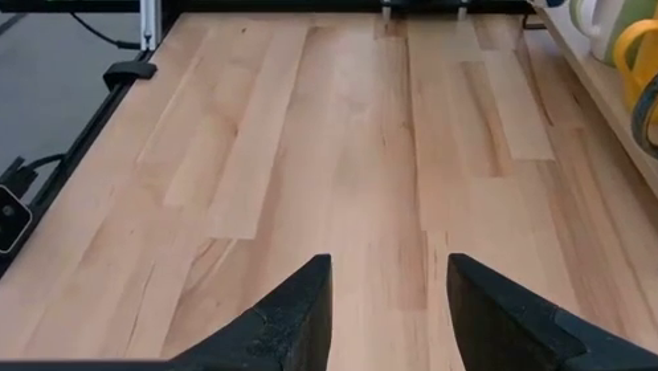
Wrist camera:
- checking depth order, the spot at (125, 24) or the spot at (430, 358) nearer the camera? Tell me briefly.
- Closer: the spot at (430, 358)
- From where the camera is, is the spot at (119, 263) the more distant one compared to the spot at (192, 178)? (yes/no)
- no
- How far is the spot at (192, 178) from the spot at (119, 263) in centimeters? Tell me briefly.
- Somewhere around 10.2 cm.
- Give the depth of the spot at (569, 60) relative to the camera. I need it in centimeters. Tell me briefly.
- Around 46.2 cm.
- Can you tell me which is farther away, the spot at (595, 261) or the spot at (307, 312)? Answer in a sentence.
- The more distant is the spot at (595, 261).
